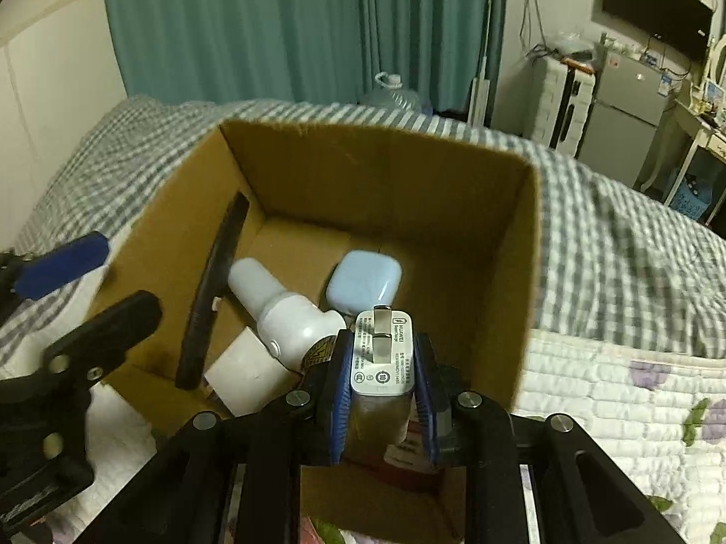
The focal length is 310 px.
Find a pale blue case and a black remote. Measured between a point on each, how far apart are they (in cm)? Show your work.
Pale blue case: at (365, 281), depth: about 21.1 cm
Black remote: at (213, 294), depth: about 20.3 cm
Gap across the image: about 11.4 cm
Depth gap = 21.1 - 20.3 = 0.8 cm
Total distance = sqrt(gap across the image^2 + depth gap^2) = sqrt(11.4^2 + 0.8^2) = 11.4 cm
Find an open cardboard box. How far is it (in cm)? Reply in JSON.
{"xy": [383, 174], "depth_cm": 19.3}
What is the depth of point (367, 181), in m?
0.20
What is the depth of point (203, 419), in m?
0.06
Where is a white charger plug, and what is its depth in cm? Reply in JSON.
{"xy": [380, 354], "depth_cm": 10.3}
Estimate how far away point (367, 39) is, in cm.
166.3
